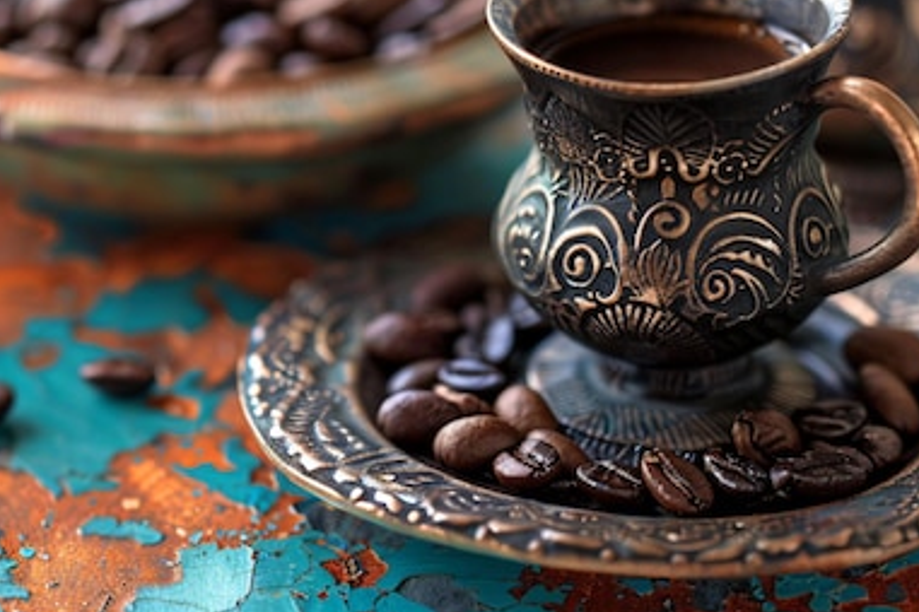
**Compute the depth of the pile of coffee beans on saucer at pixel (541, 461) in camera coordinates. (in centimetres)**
33.2 cm.

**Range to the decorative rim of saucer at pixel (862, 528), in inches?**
12.3 in.

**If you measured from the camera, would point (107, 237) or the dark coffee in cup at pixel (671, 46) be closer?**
The dark coffee in cup at pixel (671, 46).

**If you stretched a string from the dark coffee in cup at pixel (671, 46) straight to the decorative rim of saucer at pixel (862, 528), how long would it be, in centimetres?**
7.5 cm.

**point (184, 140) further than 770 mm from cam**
No.

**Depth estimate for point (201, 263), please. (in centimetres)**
41.3 cm.

